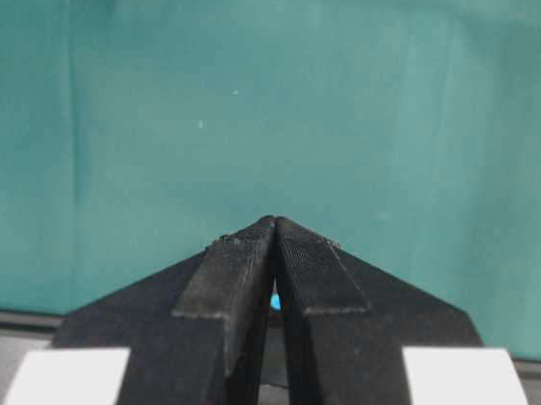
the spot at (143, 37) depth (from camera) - 15.6 in
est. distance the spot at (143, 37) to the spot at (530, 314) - 13.1 in
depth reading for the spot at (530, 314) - 17.6 in
